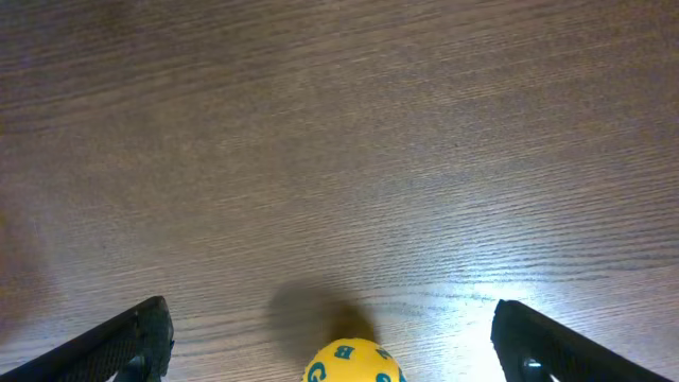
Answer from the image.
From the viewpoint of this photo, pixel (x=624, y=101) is 20.9 centimetres away.
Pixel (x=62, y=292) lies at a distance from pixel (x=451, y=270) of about 26.1 centimetres.
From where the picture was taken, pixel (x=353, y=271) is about 22.8 centimetres away.
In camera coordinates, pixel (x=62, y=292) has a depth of 22.9 centimetres.
